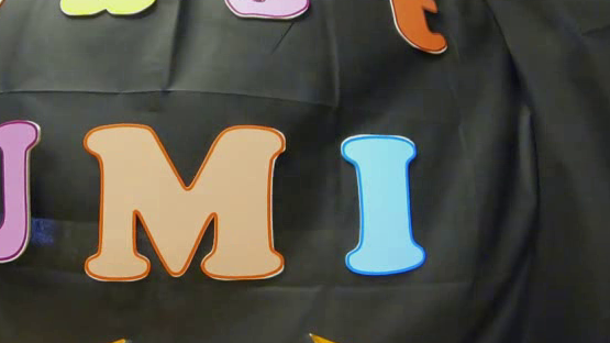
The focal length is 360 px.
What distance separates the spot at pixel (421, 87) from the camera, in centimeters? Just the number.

75.1

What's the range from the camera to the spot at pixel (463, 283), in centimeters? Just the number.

69.6

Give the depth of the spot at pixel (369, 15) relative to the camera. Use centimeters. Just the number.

74.3

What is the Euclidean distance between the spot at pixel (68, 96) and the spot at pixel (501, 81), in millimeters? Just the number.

1027

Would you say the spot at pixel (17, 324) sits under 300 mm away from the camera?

No

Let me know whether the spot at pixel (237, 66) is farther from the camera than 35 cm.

Yes

